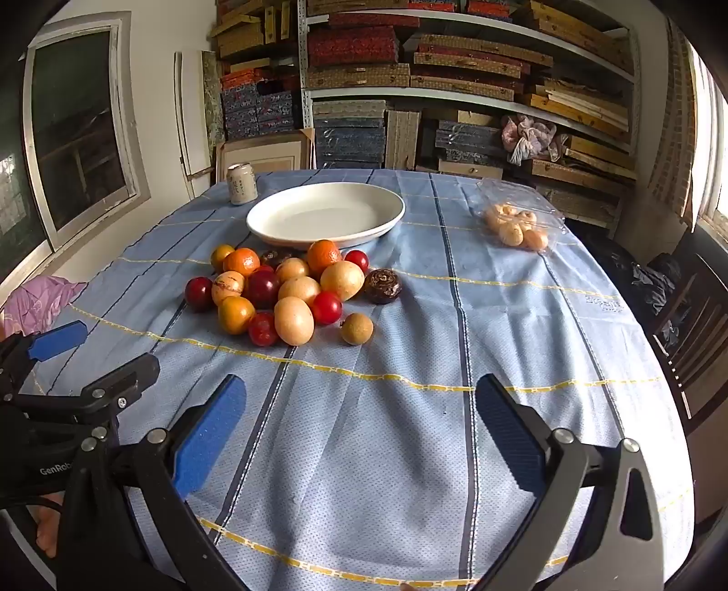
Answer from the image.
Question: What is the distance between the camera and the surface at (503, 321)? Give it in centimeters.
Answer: The camera is 27.4cm from the surface at (503, 321).

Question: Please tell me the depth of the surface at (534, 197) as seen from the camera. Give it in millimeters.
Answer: About 401mm from the camera.

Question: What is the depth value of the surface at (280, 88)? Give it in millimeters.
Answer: 1364mm.

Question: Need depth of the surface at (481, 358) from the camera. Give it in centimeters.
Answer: I'd estimate 23.9cm.

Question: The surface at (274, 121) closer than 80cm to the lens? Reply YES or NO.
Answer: NO

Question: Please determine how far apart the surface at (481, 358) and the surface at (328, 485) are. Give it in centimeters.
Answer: It's about 17.2cm.

